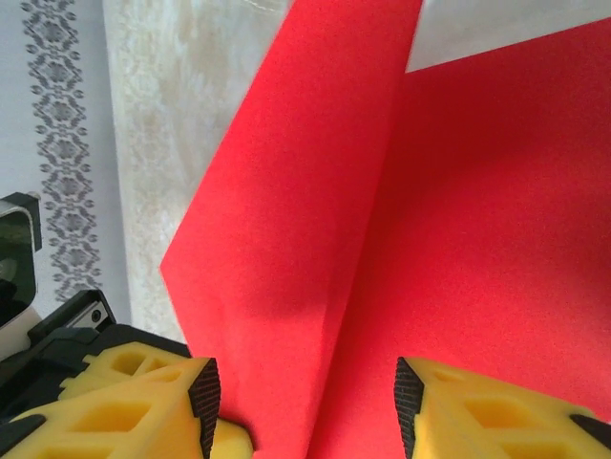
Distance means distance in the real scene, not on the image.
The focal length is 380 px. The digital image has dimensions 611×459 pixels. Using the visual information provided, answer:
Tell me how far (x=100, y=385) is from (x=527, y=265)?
14.3cm

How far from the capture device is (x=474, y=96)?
11.8cm

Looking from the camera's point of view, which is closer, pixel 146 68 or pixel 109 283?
pixel 146 68

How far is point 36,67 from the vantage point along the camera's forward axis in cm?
56.9

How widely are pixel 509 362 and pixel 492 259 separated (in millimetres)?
33

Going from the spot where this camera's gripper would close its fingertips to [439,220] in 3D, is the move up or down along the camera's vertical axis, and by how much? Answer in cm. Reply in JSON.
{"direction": "up", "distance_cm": 4.0}

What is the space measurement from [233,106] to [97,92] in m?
0.49

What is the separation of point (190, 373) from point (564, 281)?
0.332 ft

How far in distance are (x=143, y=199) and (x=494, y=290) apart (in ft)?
1.51

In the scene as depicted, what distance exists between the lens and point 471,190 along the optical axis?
0.403 feet

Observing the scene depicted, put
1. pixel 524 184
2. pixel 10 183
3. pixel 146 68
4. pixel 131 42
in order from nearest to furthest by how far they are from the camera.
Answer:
pixel 524 184 → pixel 146 68 → pixel 131 42 → pixel 10 183

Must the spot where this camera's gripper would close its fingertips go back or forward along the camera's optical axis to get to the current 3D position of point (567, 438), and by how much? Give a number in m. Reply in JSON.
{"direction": "back", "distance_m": 0.037}

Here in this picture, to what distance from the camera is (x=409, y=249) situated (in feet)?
0.47

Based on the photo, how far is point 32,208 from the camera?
128mm

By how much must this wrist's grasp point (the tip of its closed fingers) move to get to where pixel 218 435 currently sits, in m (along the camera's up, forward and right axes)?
(-0.031, 0.028, -0.029)

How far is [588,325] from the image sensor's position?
0.329 feet

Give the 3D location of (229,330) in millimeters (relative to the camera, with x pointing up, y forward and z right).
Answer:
(-30, 115, -23)

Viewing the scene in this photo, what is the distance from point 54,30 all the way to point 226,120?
51.7cm

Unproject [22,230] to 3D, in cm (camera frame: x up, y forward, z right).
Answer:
(0.1, 12.7, -9.7)

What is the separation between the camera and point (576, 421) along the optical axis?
0.06m

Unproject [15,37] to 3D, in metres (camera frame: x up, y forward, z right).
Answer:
(0.290, 0.551, -0.429)

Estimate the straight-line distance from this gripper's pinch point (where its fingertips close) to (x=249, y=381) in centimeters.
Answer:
3.6

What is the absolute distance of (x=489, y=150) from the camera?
117 mm

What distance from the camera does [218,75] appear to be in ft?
0.88

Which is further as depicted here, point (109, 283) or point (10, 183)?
point (109, 283)

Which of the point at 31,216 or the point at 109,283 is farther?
the point at 109,283

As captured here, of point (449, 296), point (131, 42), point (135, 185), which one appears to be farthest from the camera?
point (135, 185)
